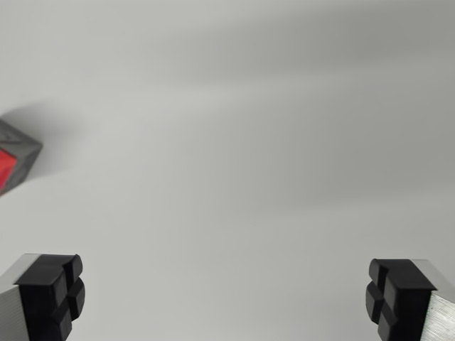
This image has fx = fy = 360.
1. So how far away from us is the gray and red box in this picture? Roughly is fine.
36cm
